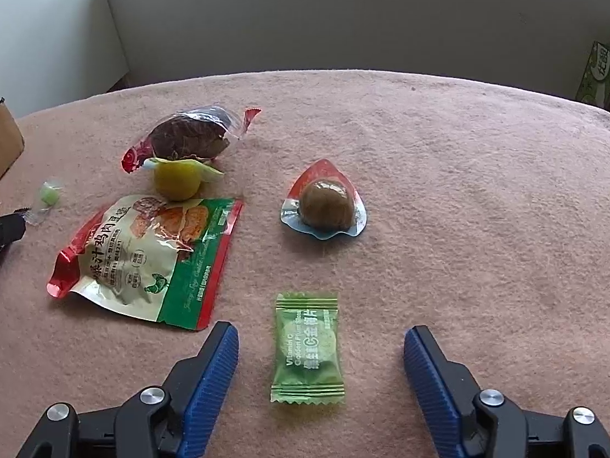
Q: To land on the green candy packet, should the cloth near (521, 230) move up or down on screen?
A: Down
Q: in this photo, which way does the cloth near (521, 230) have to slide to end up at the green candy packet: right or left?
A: Left
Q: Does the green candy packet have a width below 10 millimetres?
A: No
